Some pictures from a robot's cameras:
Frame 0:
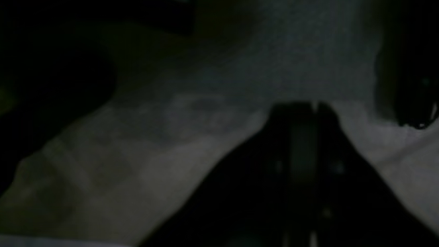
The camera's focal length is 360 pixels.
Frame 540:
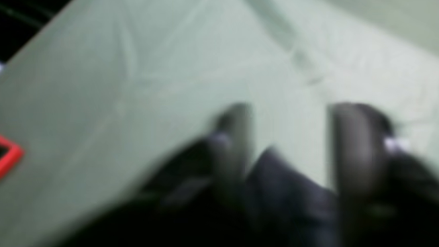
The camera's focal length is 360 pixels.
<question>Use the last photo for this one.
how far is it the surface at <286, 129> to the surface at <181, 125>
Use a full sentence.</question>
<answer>The 3D distance between the surface at <286, 129> and the surface at <181, 125> comes to 8.6 centimeters.</answer>
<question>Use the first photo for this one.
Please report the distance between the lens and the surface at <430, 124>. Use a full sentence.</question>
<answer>The surface at <430, 124> sits 73.5 centimeters from the camera.</answer>
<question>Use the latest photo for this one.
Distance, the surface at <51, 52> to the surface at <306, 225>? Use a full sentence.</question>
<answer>A straight line from the surface at <51, 52> to the surface at <306, 225> would be 26.2 centimeters long.</answer>
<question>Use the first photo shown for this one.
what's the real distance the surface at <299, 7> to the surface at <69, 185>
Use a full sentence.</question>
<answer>Between the surface at <299, 7> and the surface at <69, 185>, the distance is 87.7 centimeters.</answer>
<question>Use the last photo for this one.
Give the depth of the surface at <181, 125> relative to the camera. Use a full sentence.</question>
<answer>The camera's distance to the surface at <181, 125> comes out to 30.4 centimeters.</answer>
